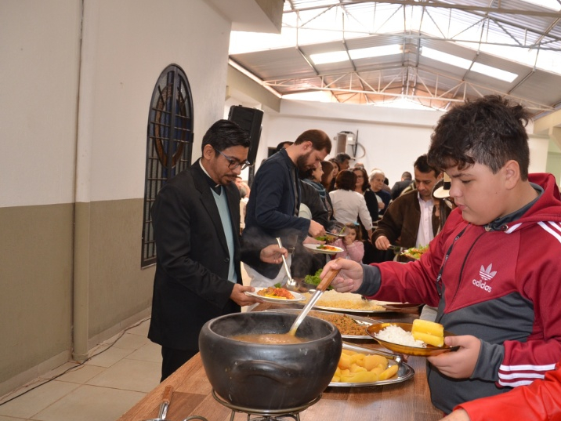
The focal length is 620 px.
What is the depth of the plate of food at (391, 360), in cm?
180.3
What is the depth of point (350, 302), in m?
2.79
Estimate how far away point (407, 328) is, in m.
1.55
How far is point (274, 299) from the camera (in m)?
2.71
